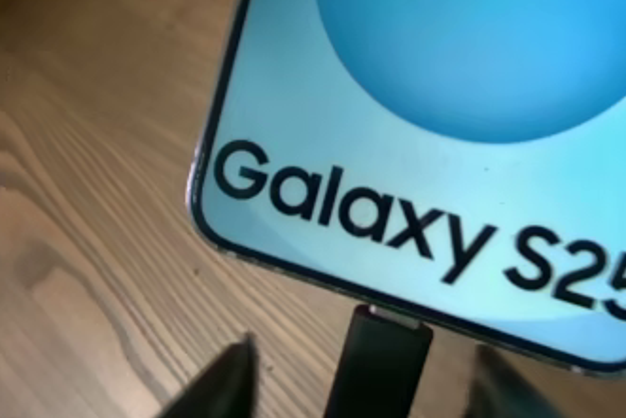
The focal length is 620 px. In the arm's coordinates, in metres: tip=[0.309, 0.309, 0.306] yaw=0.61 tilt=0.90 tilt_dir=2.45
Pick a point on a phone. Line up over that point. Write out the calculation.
Phone: pixel (468, 142)
Where the gripper would land: (536, 414)
Offset right in the picture: about 0.022 m (as if seen from straight overhead; perspective puts the point's pixel left of the landing spot)
Offset up in the picture: about 0.026 m
Picture right, in the arm's axes = (cos(yaw), sin(yaw)) = (cos(0.61), sin(0.61)) = (0.820, 0.573)
Picture up, in the arm's axes = (-sin(yaw), cos(yaw)) = (-0.573, 0.820)
Move = offset right * picture right + offset up * picture up = 0.022 * (0.820, 0.573) + 0.026 * (-0.573, 0.820) = (0.003, 0.034) m
Goal = tip + move = (0.309, 0.309) + (0.003, 0.034) = (0.312, 0.343) m
Distance to move = sqrt(0.003^2 + 0.034^2) = 0.034 m
Lined up before the move (within 0.02 m)? 0.034 >= 0.02, so no
